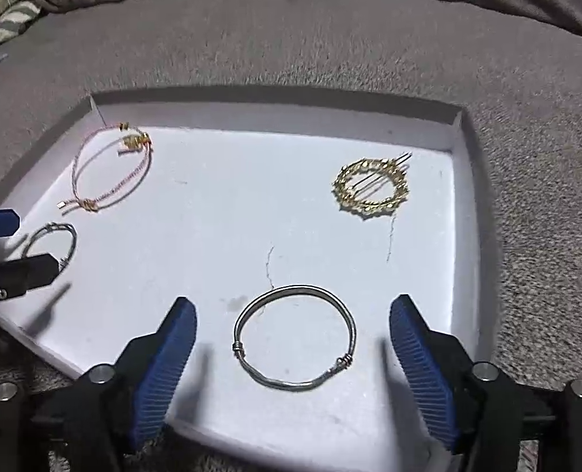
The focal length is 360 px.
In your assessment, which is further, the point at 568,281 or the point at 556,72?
the point at 556,72

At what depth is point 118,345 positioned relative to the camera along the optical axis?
0.150m

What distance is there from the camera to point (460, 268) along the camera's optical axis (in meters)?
0.151

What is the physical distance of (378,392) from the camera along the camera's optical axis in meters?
0.126

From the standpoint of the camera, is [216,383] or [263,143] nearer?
[216,383]

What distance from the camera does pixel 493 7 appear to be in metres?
0.407

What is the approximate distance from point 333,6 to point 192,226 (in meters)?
0.396

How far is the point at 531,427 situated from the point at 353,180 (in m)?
0.157

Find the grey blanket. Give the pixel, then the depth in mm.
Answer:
[352,29], 353 mm

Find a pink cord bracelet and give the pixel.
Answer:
(111, 175)

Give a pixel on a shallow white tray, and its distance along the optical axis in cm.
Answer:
(208, 213), 19.5 cm

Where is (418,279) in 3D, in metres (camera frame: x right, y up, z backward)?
(0.058, -0.020, -0.154)

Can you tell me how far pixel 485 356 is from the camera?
3.98 inches

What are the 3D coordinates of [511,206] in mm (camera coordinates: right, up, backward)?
(128, 16, -177)

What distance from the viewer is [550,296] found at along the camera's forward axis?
13.9 cm

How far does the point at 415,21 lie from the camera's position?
365 millimetres

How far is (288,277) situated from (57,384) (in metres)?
0.130

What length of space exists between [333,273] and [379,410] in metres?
0.066

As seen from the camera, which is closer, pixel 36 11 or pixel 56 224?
pixel 56 224

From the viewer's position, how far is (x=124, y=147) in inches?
9.79
